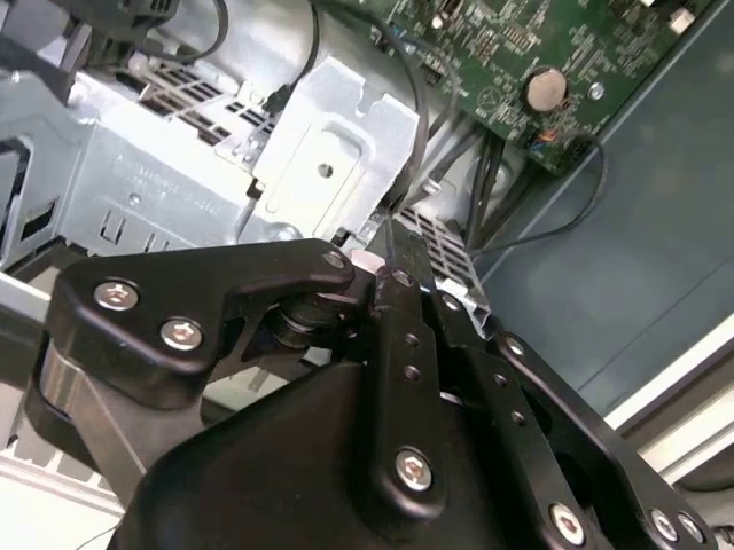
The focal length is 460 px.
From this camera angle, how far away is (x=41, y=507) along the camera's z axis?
464mm

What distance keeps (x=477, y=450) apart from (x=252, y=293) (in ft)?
0.18

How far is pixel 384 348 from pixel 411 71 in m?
0.14

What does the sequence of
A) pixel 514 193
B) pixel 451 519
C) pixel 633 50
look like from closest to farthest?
1. pixel 451 519
2. pixel 633 50
3. pixel 514 193

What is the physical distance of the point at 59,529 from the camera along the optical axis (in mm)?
477

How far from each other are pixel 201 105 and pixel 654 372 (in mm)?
212

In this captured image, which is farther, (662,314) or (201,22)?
(201,22)

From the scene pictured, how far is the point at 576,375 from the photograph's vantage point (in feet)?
0.57

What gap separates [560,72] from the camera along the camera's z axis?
0.23m

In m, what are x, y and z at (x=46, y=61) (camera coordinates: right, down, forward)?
(-0.114, -0.075, 0.160)

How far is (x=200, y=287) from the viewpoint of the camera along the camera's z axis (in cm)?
8.6

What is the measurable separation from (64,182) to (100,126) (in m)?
0.03

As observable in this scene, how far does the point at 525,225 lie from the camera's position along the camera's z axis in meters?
0.27

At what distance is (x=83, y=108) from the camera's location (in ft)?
0.56

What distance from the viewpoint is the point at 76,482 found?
454mm

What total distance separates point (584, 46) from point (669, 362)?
171mm

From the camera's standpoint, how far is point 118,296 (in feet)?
0.24

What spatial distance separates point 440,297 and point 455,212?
16.3 cm

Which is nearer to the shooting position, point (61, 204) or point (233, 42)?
point (61, 204)

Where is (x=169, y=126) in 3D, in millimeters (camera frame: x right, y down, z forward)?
(-76, -56, 174)

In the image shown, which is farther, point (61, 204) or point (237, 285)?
point (61, 204)

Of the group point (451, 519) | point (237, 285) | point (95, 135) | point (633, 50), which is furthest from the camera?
point (633, 50)

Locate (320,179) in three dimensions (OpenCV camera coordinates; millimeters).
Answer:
(-18, -36, 180)
